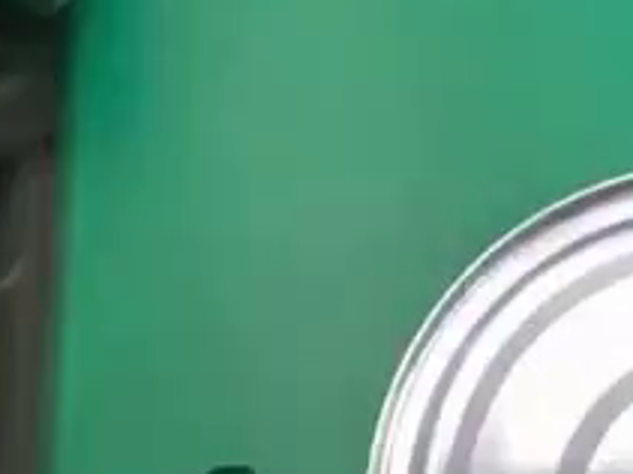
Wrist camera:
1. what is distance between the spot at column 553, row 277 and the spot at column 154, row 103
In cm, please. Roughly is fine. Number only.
7
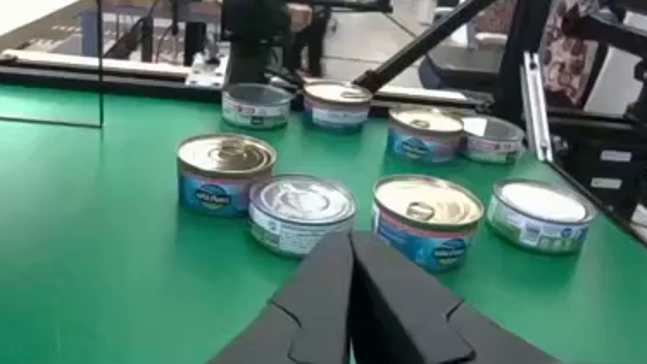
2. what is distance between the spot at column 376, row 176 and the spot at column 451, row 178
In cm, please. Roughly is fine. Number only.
9
